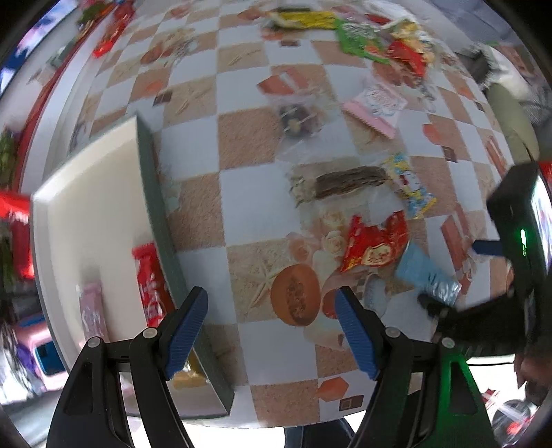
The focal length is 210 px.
Query: What depth would a depth sensor at the camera report for the surface at (135, 260)? [cm] Leave out the unit.
Result: 15.7
Query: Of the checkered tabletop @ (248, 213) and the red packet @ (150, 285), which one is farther from the camera?
Result: checkered tabletop
Query: What distance is the white tray @ (89, 213) from the camera at? [cm] Leave out the unit.
Result: 16.8
Query: How far off is the surface at (364, 107) from whoever took this picture? [cm] Leave out the unit.
Result: 16.5
Query: Tell me if the surface at (338, 244) is beyond 7 centimeters from the camera. Yes or no?
Result: yes
Query: In the actual world, the surface at (340, 379) is how far from the red packet @ (150, 285)? [cm] Leave out the unit.
Result: 18.4
Query: How far into the scene is the surface at (258, 292), counting from the camera? [cm] Leave out the unit.
Result: 16.6
